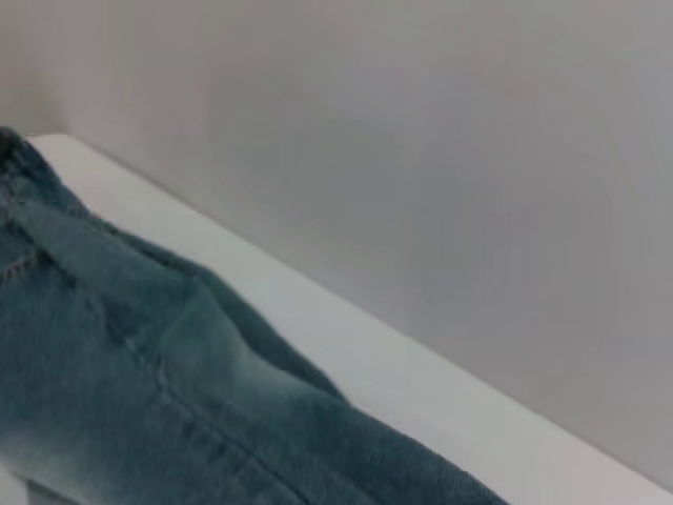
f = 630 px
### Determine the distance from the point at (498, 294) to the point at (624, 417). Answer in centimetres.
Around 10 cm

### Locate a grey wall and estimate the distance from the camera (centimetres). Write n/a for anything that's not in the picture.
(421, 158), 42 cm

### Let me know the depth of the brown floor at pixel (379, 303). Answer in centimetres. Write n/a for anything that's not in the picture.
n/a

### I'd like the distance from the camera to the point at (605, 371). Answer in centimetres.
Around 38 cm

